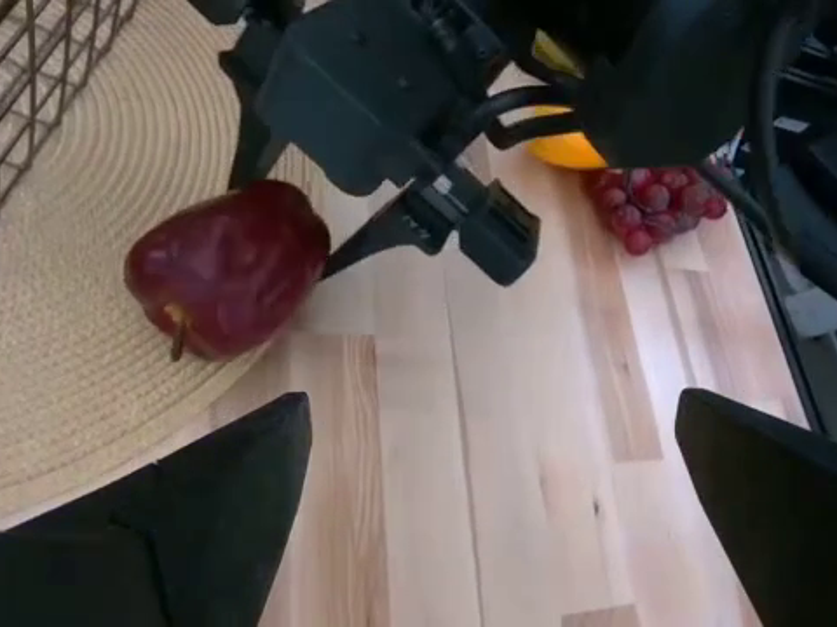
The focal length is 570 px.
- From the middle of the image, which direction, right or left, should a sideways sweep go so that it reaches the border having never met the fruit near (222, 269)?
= right
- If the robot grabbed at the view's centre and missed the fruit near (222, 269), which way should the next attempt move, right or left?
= left
